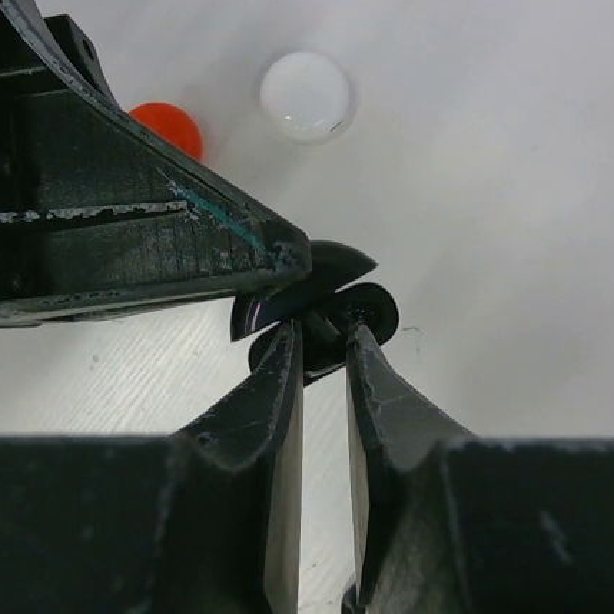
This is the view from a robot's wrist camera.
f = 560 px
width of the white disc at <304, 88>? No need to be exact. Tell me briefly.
The width of the white disc at <304, 88> is 50 mm.
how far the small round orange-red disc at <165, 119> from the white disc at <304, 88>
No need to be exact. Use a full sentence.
A string stretched from the small round orange-red disc at <165, 119> to the white disc at <304, 88> would measure 78 mm.
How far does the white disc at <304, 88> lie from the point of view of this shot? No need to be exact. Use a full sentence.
Measured from the camera, the white disc at <304, 88> is 303 mm away.
